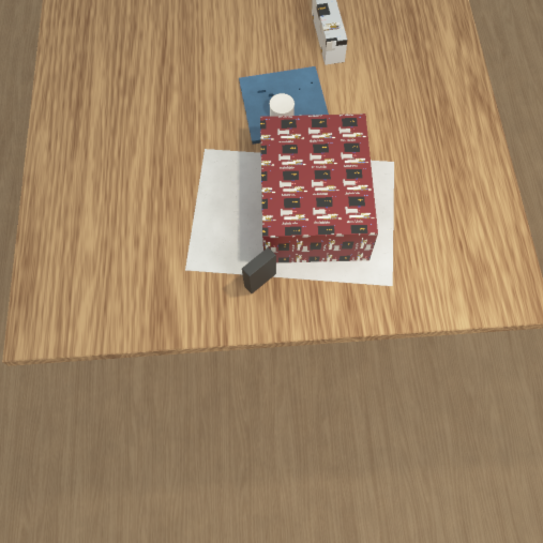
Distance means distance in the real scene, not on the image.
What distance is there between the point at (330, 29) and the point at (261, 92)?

188 mm

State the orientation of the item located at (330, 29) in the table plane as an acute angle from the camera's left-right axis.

81°

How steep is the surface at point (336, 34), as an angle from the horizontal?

1°

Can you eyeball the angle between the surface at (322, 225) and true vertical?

90°

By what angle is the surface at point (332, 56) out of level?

90°

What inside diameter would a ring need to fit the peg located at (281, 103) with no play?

48 mm

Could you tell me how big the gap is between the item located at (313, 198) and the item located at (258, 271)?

6 mm

